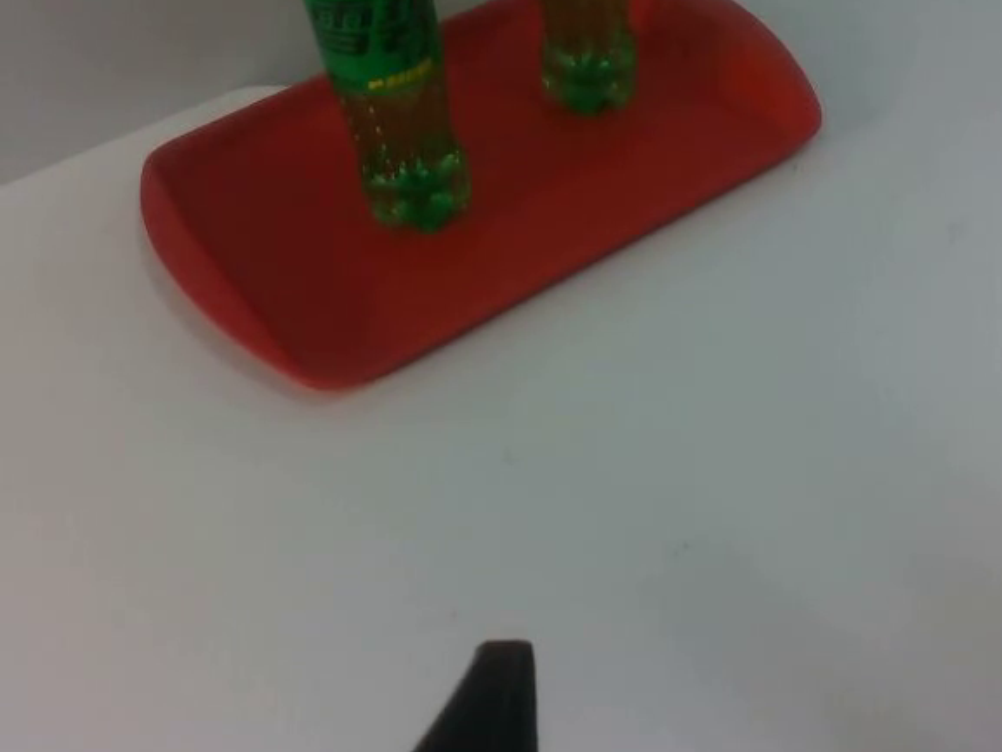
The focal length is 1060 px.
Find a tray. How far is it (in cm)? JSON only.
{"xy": [256, 217], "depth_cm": 63.2}
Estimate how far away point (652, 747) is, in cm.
40.8
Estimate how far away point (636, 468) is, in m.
0.49
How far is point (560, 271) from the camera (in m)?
0.57
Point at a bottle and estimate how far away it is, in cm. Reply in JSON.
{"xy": [375, 28], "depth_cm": 50.7}
